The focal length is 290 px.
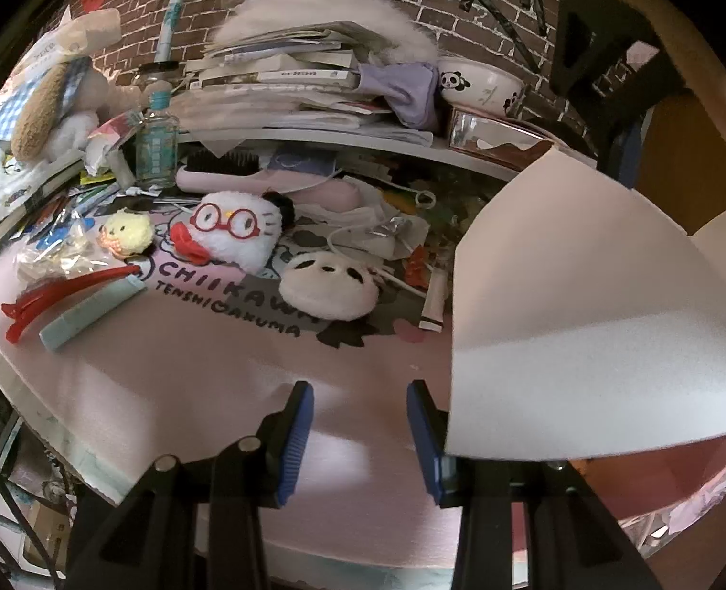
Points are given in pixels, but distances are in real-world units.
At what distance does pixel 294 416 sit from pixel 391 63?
1.507ft

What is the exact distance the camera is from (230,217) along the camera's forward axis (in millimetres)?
169

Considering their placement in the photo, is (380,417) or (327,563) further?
(380,417)

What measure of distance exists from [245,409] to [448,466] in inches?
3.64

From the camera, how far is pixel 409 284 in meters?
0.22

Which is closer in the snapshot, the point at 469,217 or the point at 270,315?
the point at 270,315

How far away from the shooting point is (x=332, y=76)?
260 mm

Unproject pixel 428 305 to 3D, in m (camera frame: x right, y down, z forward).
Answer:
(0.045, 0.007, 0.196)

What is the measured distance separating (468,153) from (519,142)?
0.06 meters

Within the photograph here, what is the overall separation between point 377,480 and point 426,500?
0.03m

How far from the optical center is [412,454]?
12.1 cm

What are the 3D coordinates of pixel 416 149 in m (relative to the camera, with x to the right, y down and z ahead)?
(0.052, -0.142, 0.255)

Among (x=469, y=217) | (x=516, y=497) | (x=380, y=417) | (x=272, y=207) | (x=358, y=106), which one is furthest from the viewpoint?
(x=469, y=217)

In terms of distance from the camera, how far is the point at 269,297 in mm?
176

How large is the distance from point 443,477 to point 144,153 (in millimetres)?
371

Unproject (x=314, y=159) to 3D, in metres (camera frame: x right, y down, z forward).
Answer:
(-0.055, -0.155, 0.305)

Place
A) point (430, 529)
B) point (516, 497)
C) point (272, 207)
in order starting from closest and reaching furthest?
point (516, 497), point (430, 529), point (272, 207)

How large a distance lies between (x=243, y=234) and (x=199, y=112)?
245mm

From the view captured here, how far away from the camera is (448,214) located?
0.33m

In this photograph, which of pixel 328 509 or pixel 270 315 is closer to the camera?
pixel 328 509

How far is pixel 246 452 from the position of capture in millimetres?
69

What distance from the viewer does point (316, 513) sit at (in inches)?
3.56

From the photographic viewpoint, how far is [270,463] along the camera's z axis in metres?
0.07
